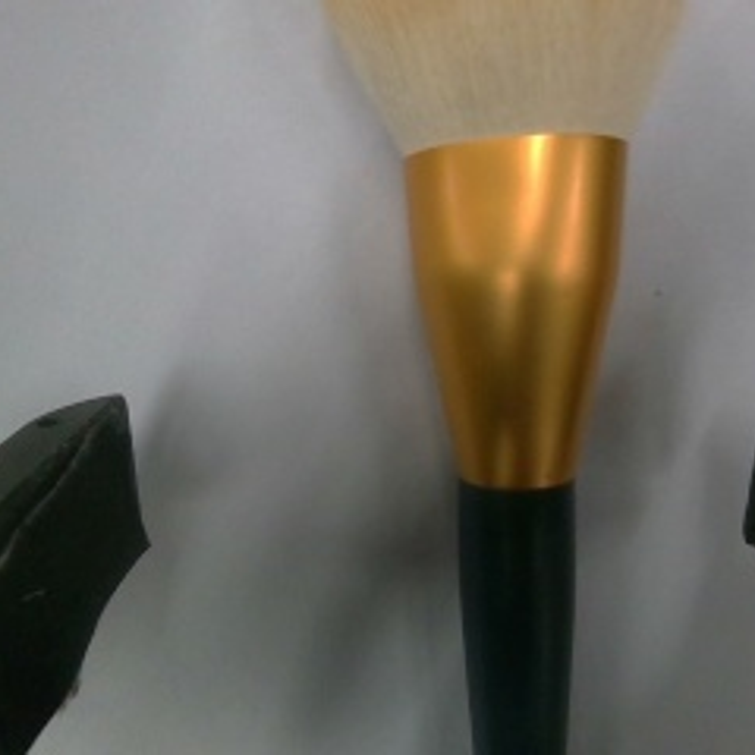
1. If you stood in front of the camera, facing it, which way, left or right, would you turn your head to look straight at the big round-headed brush @ (504,80)?
left
2. Sharing only one half of the picture, left or right, which half would mostly show the gold ferrule @ (514,196)?
right
3. Suppose you tipped the photo onto its side so its top edge faced right. Which of the big round-headed brush @ (504,80) or the gold ferrule @ (514,196) would sit nearer the right edge?
the big round-headed brush
4. Which side border of the image, left or right, has less space between it and the gold ferrule @ (514,196)?
right
